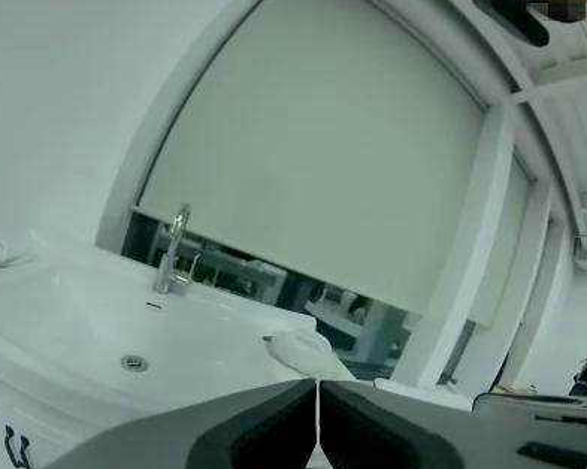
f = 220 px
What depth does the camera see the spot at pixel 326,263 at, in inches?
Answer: 39.1 in
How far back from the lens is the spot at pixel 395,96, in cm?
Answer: 104.4 cm
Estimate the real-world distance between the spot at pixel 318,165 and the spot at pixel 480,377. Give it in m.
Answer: 2.250 m
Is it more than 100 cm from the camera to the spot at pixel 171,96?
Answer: no
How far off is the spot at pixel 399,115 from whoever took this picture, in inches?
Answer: 41.6 in
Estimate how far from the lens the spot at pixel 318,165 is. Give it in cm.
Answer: 95.6 cm
